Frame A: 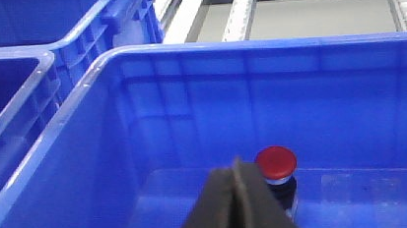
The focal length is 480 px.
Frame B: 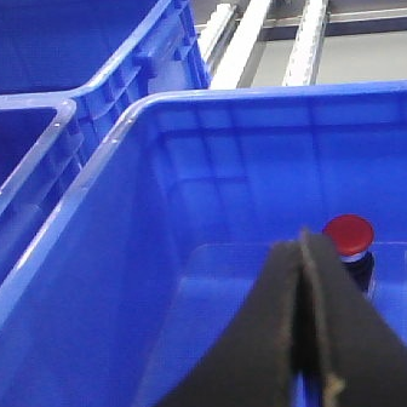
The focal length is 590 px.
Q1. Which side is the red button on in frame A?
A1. right

